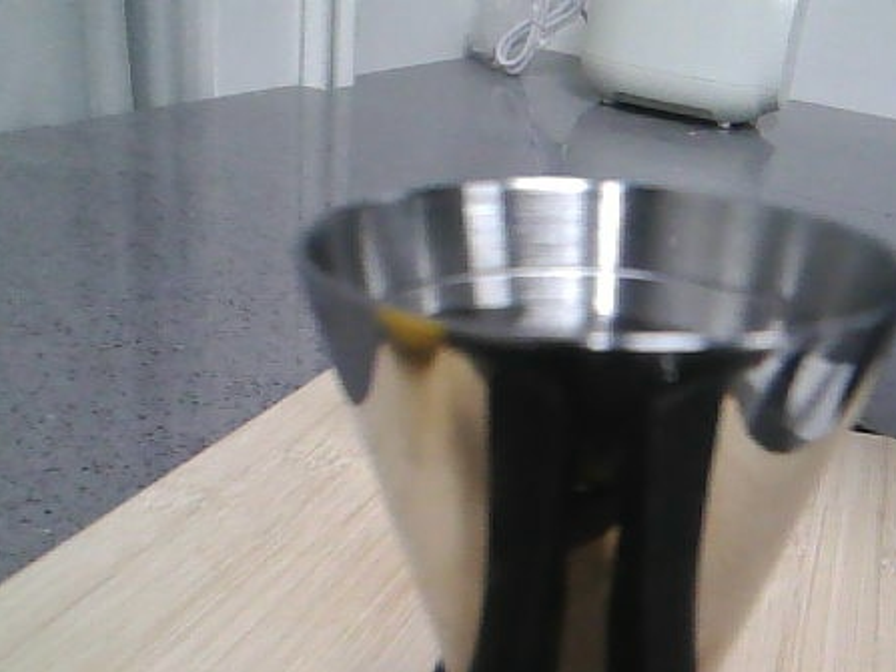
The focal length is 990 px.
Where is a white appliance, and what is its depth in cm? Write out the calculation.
Location: (698, 59)
Opposite edges: (582, 63), (790, 63)
Apparent size = 790 − 582 = 208 px
Actual size ≈ 20.4 cm
Depth = focal length × actual size ÷ apparent size = 990 × 20.4 ÷ 208 = 97.1 cm
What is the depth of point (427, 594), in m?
0.079
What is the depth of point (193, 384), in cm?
33.9
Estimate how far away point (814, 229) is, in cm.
10.0
